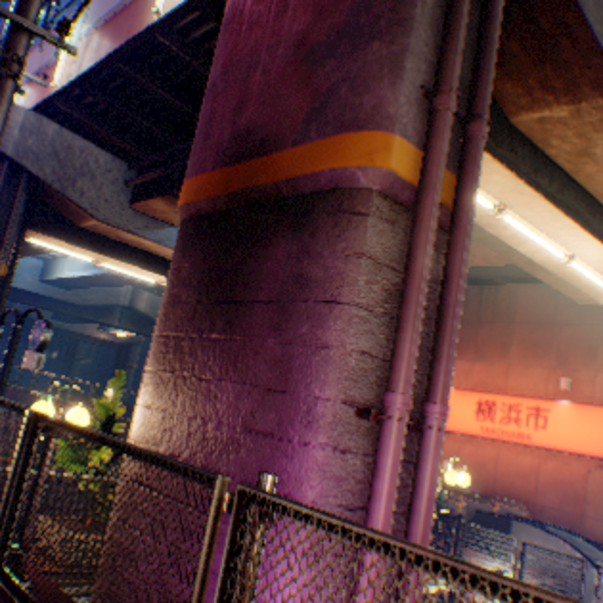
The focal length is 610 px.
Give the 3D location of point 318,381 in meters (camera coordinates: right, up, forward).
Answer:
(0.12, -0.64, 5.00)

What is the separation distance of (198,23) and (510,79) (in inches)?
265

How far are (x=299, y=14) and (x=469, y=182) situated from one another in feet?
8.66

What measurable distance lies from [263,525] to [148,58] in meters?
12.8

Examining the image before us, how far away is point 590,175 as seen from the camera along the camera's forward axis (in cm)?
948

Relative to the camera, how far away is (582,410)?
20.2 metres

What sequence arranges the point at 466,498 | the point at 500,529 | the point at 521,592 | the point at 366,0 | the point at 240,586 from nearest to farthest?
the point at 521,592
the point at 240,586
the point at 366,0
the point at 500,529
the point at 466,498

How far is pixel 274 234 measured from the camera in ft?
19.2

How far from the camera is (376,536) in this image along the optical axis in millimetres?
2137

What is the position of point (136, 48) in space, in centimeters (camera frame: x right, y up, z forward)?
(-364, 556, 1310)

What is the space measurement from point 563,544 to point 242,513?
15332mm

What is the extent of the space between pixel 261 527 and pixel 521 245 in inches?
378

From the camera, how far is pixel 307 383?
504cm

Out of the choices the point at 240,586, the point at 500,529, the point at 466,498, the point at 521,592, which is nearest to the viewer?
the point at 521,592

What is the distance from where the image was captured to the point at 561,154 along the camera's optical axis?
29.5ft

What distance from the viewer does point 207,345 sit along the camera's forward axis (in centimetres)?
614

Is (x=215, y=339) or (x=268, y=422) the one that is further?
(x=215, y=339)

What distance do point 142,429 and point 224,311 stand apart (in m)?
1.69

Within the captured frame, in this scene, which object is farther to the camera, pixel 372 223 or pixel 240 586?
pixel 372 223

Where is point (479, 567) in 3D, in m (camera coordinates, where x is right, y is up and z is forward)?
(0.52, -0.79, 1.89)

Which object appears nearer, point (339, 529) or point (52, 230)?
point (339, 529)

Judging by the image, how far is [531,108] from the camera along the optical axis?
8.04 metres

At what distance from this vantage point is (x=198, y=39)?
12068 mm
